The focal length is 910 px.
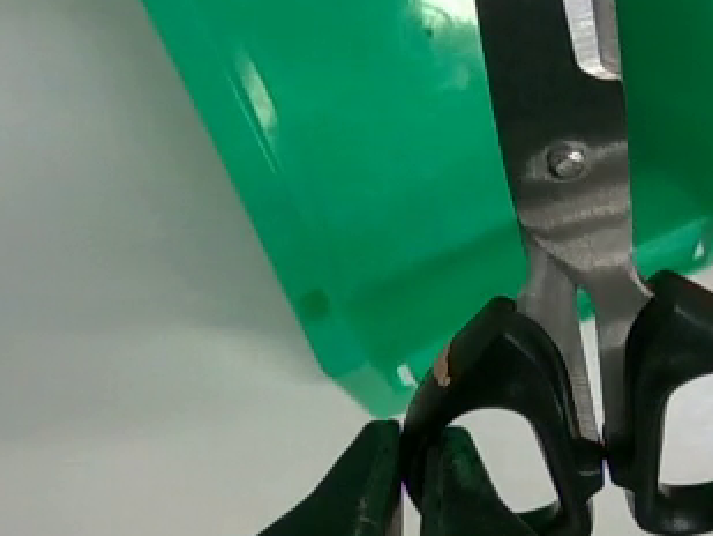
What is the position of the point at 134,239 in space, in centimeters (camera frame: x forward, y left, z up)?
(26.8, 6.3, 0.8)

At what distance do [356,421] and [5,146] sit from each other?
129mm

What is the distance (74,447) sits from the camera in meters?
0.283

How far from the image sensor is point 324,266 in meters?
0.200

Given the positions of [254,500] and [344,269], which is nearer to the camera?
[344,269]

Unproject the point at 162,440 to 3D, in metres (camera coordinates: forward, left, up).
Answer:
(0.285, 0.060, -0.054)

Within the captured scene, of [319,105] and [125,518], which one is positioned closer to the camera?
[319,105]

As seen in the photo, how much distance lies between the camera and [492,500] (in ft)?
0.341

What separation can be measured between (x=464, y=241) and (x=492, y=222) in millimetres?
10

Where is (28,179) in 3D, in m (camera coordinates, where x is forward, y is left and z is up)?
(0.260, 0.089, 0.024)

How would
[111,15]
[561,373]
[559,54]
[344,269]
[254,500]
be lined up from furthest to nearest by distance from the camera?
1. [254,500]
2. [344,269]
3. [111,15]
4. [561,373]
5. [559,54]

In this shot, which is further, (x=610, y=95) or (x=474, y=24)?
(x=474, y=24)

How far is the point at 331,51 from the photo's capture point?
254mm

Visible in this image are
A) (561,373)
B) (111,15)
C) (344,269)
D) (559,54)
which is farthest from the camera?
(344,269)

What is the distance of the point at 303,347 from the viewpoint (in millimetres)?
282

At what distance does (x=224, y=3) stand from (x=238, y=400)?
4.58 inches

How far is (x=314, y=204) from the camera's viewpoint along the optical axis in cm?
26.6

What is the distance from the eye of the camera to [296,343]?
0.281 meters

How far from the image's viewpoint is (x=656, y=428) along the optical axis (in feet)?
0.424

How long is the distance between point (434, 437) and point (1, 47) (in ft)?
0.584

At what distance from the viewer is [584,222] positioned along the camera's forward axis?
106mm

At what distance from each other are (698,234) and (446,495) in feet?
0.512

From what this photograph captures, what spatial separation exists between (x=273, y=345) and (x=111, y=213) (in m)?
0.060
